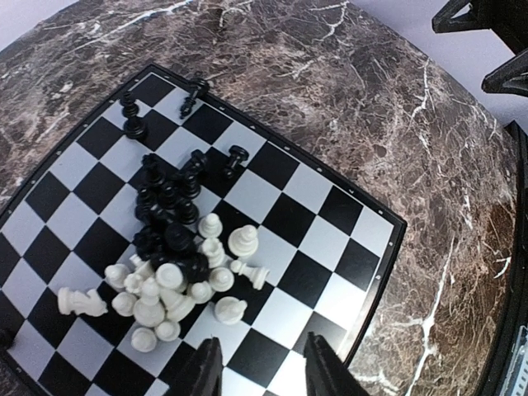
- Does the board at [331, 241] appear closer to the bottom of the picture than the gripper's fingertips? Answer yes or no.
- no
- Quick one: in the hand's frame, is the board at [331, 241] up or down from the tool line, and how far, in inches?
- down: 1.0 inches
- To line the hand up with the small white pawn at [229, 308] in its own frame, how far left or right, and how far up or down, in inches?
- left: 0.8 inches and down: 1.8 inches
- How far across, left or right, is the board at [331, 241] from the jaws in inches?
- right: 2.1 inches
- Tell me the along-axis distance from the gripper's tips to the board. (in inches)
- 4.4 inches
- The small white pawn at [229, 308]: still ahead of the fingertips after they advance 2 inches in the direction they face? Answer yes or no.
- yes
